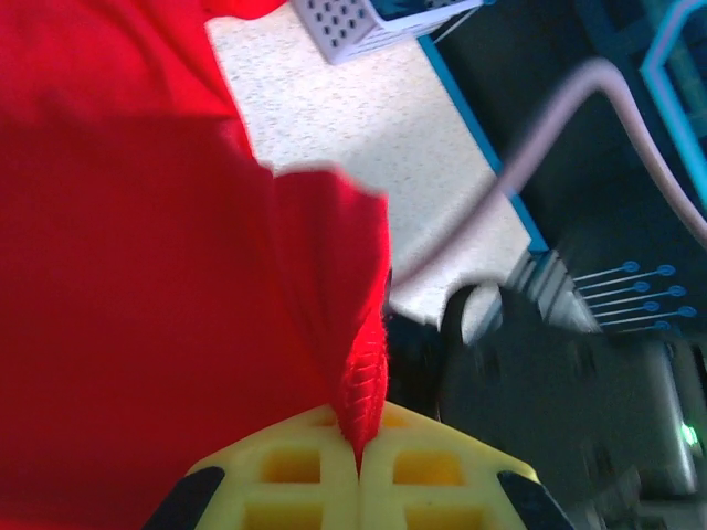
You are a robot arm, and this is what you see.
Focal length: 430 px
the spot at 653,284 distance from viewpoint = 0.615 metres
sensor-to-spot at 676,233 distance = 0.565 metres
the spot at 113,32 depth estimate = 0.298 metres
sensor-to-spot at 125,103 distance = 0.293 metres
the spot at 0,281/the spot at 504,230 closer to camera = the spot at 0,281
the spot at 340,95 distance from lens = 0.459 metres
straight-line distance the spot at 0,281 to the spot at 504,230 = 0.546 metres
